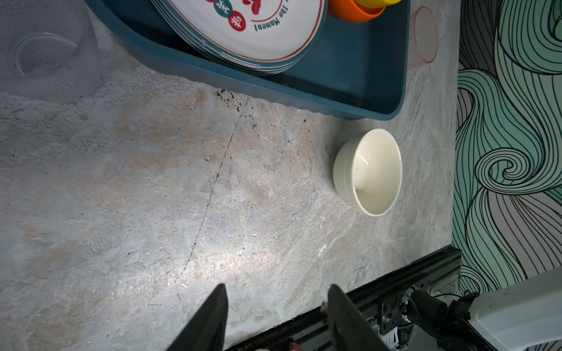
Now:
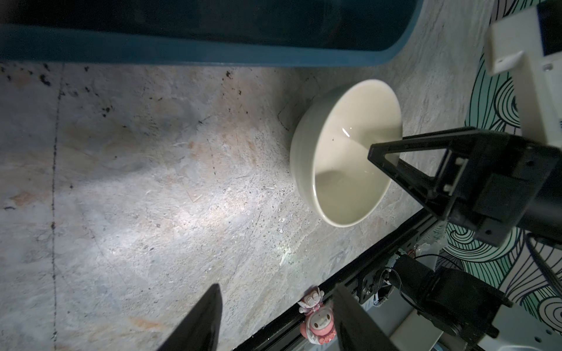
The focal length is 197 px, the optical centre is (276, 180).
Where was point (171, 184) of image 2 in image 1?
[269, 170]
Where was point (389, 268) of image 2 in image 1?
[405, 301]
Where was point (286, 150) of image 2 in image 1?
[329, 169]
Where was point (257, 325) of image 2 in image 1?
[297, 309]
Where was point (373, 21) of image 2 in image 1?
[379, 104]
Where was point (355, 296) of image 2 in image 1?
[376, 323]
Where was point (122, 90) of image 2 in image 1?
[261, 118]
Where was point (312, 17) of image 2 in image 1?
[346, 101]
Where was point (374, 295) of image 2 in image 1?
[394, 331]
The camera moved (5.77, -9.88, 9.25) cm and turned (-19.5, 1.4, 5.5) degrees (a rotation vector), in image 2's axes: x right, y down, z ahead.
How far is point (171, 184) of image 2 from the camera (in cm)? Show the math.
In image 1: (269, 170)
Lens distortion: small
Corrected for the turn = (269, 170) rotated by (19.5, -1.4, -5.5) degrees = (259, 100)
Shift in x = 259 − 171 = 88 px
Pixels from centre = 259 − 276 = -17 px
Depth = (focal length × move right − pixels from centre × move ahead) ÷ shift = (197 × 5.77 − (-17) × 9.25) ÷ 88 = (1136.69 − (-157.25)) ÷ 88 = 1293.94 ÷ 88 = 14.7 cm
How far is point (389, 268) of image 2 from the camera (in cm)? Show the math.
In image 1: (405, 301)
Lens distortion: small, but non-square pixels can throw off triangulation
Depth by eye ≈ 37.0 cm
